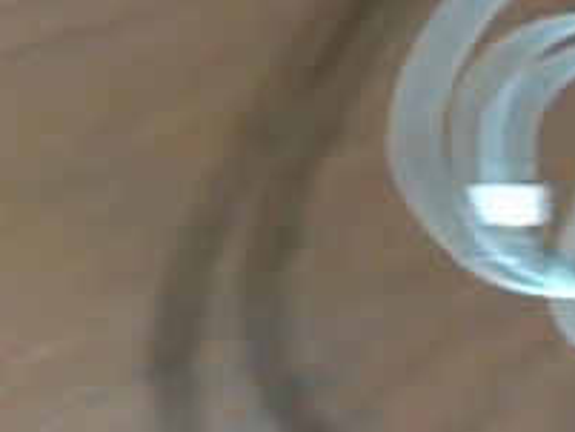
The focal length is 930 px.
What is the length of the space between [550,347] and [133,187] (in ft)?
0.534

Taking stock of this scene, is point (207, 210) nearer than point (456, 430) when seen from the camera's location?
No

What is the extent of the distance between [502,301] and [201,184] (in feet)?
0.383

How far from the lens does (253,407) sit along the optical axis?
339 millimetres

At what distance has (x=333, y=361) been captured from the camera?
0.335 metres

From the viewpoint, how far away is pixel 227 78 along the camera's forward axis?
1.145ft

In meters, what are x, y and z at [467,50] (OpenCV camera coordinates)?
(0.063, -0.057, 0.334)

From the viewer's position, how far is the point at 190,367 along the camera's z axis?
1.128ft

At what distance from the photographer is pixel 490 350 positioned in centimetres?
32.5

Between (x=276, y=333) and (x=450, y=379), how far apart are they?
0.065m

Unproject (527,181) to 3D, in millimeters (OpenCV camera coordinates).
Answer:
(83, -11, 327)

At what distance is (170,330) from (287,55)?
0.110 metres

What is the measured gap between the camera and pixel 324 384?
33.5cm

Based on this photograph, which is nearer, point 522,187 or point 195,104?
point 522,187

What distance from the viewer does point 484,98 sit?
0.332 meters

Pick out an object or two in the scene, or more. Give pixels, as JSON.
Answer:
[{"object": "black cable", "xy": [181, 404]}]

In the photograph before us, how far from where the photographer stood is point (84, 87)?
0.359 m
